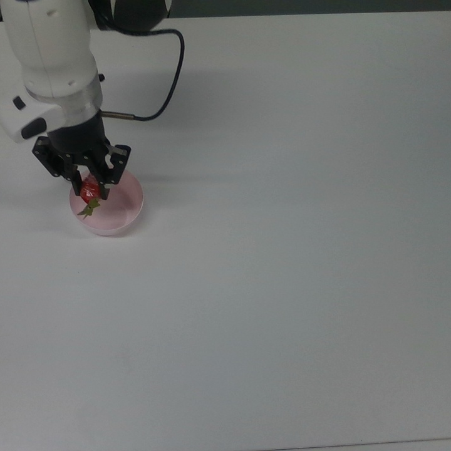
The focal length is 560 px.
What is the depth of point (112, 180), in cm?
78.1
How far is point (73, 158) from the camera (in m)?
0.761
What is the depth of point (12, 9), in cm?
54.4
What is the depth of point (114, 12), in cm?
62.5
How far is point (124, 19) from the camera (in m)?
0.632
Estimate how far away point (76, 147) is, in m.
0.703
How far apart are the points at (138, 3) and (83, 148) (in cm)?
18.8
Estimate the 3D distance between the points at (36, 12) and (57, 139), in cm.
18.4
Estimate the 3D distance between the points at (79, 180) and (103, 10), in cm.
27.2
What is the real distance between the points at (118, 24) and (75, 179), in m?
0.246
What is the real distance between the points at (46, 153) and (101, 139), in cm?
9.3
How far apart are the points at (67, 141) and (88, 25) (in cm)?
15.2
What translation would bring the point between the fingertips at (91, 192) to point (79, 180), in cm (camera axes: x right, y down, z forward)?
-1.7, -1.8, -1.1
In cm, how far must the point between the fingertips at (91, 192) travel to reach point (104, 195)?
2.7
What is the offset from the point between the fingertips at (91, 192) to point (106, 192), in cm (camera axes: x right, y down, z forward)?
2.4, 0.1, -1.9
